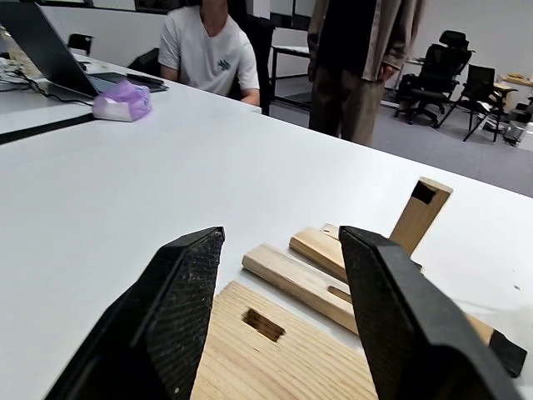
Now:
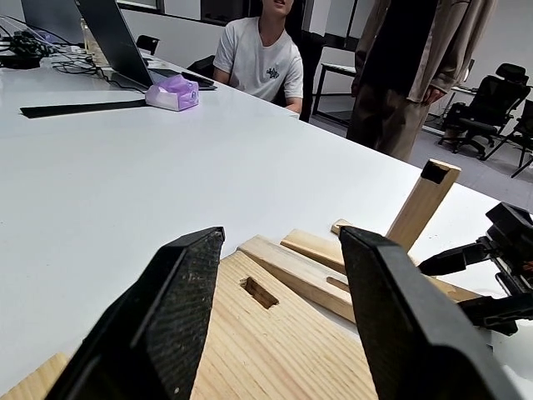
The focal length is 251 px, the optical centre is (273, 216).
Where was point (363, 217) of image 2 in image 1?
[344, 214]
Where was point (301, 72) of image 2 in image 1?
[254, 60]
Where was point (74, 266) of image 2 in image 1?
[54, 330]
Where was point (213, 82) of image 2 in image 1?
[163, 82]
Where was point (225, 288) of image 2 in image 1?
[226, 326]
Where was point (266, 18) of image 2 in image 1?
[208, 6]
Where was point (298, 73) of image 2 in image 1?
[251, 62]
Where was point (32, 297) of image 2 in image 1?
[17, 377]
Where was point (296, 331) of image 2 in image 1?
[308, 360]
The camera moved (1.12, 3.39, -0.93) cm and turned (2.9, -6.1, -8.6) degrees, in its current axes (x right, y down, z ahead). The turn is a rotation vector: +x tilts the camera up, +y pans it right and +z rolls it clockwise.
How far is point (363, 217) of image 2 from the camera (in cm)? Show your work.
Same point in image 1: (344, 214)
Lens distortion: small
Without the rotation = (344, 214) rotated by (-2.9, 6.1, 8.6) degrees = (372, 240)
Disparity in y = 240 - 217 = 23 px
Pixels from centre = 240 - 216 = 24 px
Depth = (focal length × move down - pixels from centre × move ahead) / disparity = (251 × 3.39 - 24 × (-0.93)) / 23 = (850.89 - (-22.32)) / 23 = 873.21 / 23 = 38.0 cm
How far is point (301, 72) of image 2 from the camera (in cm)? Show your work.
Same point in image 1: (254, 60)
Lens distortion: small
Without the rotation = (254, 60) rotated by (-2.9, 6.1, 8.6) degrees = (303, 78)
Disparity in y = 78 - 72 = 6 px, too small to triangulate
Depth by eye ≈ 112.6 cm
